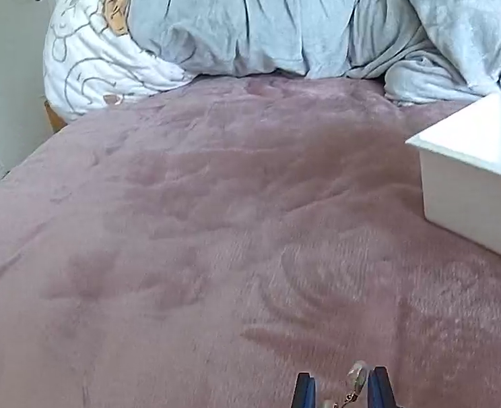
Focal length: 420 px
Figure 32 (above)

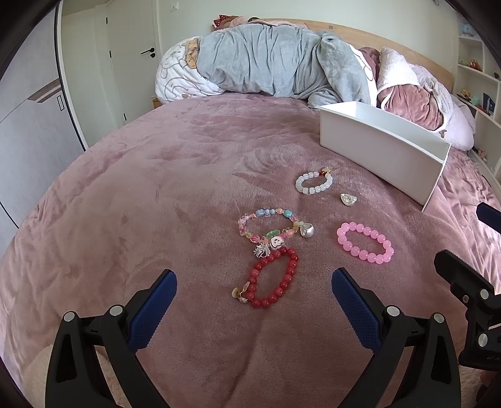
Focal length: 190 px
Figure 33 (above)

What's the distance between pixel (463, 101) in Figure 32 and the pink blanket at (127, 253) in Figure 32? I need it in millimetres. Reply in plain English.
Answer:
My estimate is 585 mm.
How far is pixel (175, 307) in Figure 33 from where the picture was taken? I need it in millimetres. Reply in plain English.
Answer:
Looks like 188 mm.
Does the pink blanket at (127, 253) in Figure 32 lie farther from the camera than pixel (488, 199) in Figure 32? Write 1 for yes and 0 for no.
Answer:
1
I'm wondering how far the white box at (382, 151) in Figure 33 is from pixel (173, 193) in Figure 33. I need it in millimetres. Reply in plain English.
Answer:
Approximately 386 mm.
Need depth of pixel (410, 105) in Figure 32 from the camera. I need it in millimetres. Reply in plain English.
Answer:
The camera is 693 mm from pixel (410, 105) in Figure 32.
